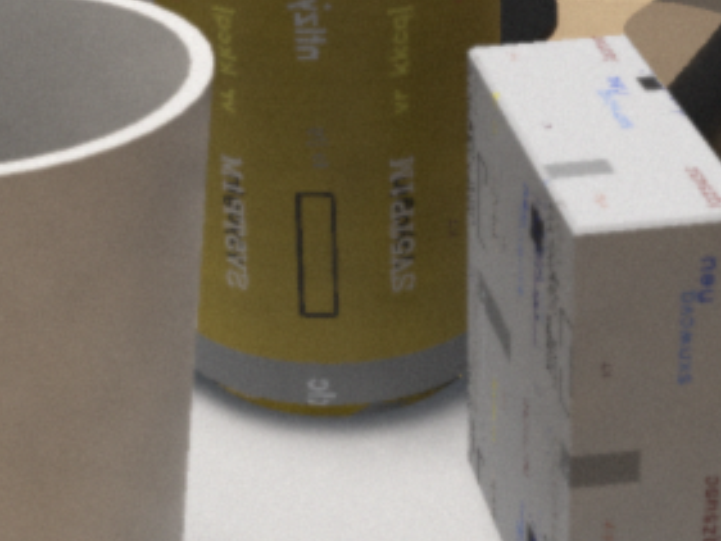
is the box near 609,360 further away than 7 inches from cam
yes
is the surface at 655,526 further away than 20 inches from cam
no
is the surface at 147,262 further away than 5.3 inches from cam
yes
